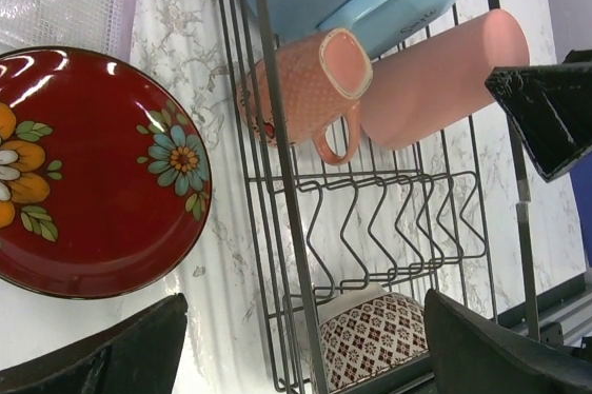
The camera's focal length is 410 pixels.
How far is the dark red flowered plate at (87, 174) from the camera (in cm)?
26.1
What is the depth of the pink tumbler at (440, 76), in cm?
32.8
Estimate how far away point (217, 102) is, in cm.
33.2
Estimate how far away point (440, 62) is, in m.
0.314
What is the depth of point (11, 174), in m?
0.244
